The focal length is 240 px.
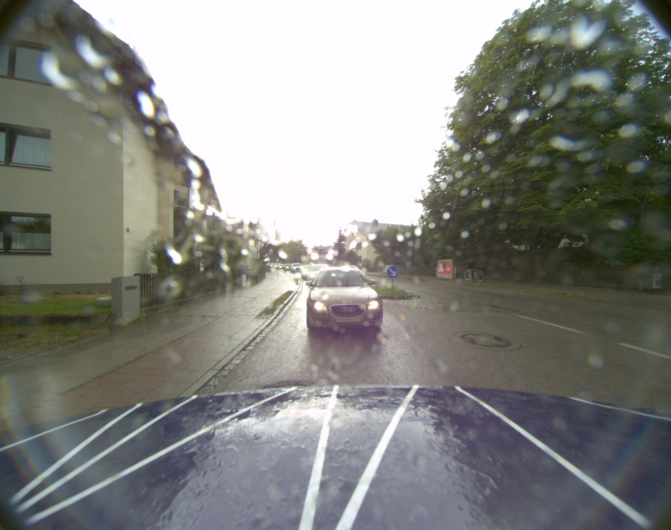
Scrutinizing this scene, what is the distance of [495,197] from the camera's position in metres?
11.6

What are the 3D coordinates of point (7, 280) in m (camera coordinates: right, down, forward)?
(-10.90, 0.43, 7.80)

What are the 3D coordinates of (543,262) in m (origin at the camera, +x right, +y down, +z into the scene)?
(11.31, -0.26, 12.92)

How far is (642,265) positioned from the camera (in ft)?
29.7

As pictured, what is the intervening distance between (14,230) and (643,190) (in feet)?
78.0

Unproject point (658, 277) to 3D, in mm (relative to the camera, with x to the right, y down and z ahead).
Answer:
(12404, 381, 9097)

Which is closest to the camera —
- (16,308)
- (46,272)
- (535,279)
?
(16,308)

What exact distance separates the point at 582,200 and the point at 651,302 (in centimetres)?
434

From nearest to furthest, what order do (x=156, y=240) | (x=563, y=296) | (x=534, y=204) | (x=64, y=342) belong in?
(x=64, y=342) → (x=563, y=296) → (x=534, y=204) → (x=156, y=240)

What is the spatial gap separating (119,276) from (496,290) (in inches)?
658

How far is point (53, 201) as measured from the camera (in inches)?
321

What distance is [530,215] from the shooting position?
11.4 metres

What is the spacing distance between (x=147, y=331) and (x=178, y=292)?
2.15m

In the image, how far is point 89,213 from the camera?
8.50 meters

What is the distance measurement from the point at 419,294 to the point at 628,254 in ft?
26.2

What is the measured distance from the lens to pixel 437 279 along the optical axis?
20.0 metres

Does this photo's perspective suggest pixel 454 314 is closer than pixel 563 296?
Yes

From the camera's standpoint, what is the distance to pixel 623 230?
10845mm

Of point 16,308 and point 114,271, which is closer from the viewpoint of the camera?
point 16,308

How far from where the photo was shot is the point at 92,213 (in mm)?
8542

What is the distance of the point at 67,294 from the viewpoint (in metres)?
8.33

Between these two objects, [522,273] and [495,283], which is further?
[495,283]

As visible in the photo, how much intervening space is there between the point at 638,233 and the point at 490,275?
6.58m
